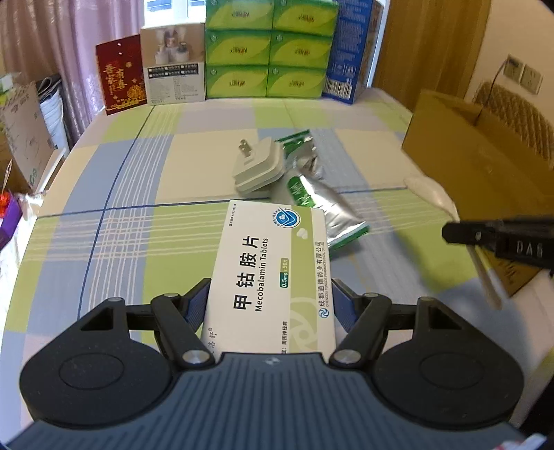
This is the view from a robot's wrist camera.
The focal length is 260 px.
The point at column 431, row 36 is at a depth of 56.0 cm.
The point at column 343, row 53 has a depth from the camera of 47.8 cm.
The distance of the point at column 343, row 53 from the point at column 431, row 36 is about 43.2 cm.
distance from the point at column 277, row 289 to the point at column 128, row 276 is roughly 17.5 cm
